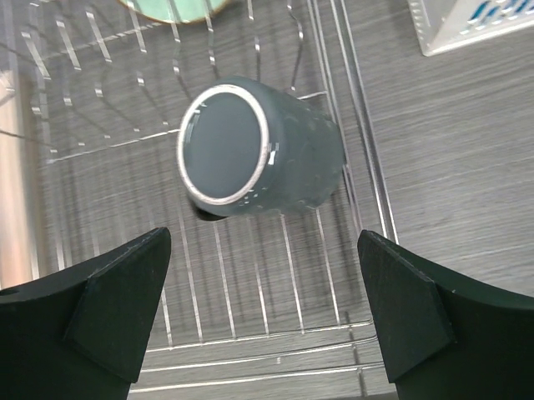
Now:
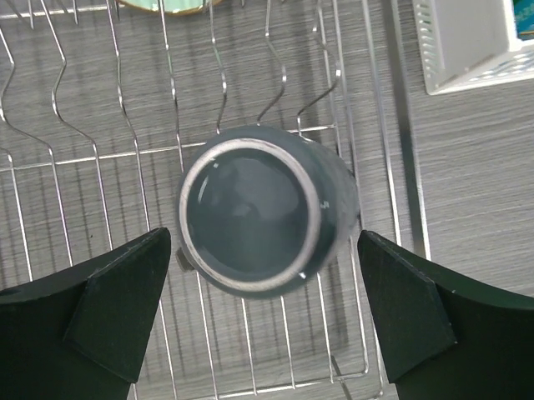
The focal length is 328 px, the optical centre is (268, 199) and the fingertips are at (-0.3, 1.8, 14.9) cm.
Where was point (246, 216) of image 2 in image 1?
[221, 149]
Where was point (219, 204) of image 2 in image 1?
[202, 144]
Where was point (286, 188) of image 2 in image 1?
[246, 120]
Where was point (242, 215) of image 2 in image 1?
[218, 148]
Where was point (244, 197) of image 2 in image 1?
[218, 134]
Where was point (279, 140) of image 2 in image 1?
[241, 83]
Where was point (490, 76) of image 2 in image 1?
[481, 26]
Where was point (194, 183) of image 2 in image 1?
[186, 130]
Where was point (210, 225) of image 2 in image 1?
[197, 161]
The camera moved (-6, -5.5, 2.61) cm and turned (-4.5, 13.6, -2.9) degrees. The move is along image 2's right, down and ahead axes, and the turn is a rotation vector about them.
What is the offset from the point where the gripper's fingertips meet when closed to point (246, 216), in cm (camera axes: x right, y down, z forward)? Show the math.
Match in image 1: (221, 149)
Lens distortion: small
Without the rotation = (221, 149) rotated by (4.5, -13.6, 2.9) degrees = (139, 113)
Disparity in x = 139 − 246 = -107 px
Pixels from centre = 139 − 268 = -129 px
Depth = (focal length × move right − pixels from centre × move ahead) / disparity = (328 × (-6) − (-129) × 2.61) / (-107) = (-1968 − (-336.69)) / (-107) = -1631.31 / (-107) = 15.2 cm
Right of the camera = (x − centre x) × depth / focal length = (246 − 268) × 15.2 / 328 = -1.0 cm
Down from the camera = (y − centre y) × depth / focal length = (216 − 199) × 15.2 / 328 = 0.8 cm
From the fingertips = (right, down, depth) − fingertips = (-1.0, 0.8, 15.2) − (-0.3, 1.8, 14.9) = (-0.7, -1.0, 0.3) cm
Between the fingers? maybe
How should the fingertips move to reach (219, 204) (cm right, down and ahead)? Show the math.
Match in image 1: (202, 144)
Lens distortion: small
Without the rotation = (202, 144) rotated by (4.5, -13.6, 2.9) degrees = (117, 106)
Disparity in x = 117 − 219 = -102 px
Pixels from centre = 117 − 268 = -151 px
Depth = (focal length × move right − pixels from centre × move ahead) / disparity = (328 × (-6) − (-151) × 2.61) / (-102) = (-1968 − (-394.11)) / (-102) = -1573.89 / (-102) = 15.4 cm
Right of the camera = (x − centre x) × depth / focal length = (219 − 268) × 15.4 / 328 = -2.3 cm
Down from the camera = (y − centre y) × depth / focal length = (204 − 199) × 15.4 / 328 = 0.2 cm
From the fingertips = (right, down, depth) − fingertips = (-2.3, 0.2, 15.4) − (-0.3, 1.8, 14.9) = (-2.0, -1.6, 0.5) cm
Between the fingers? no
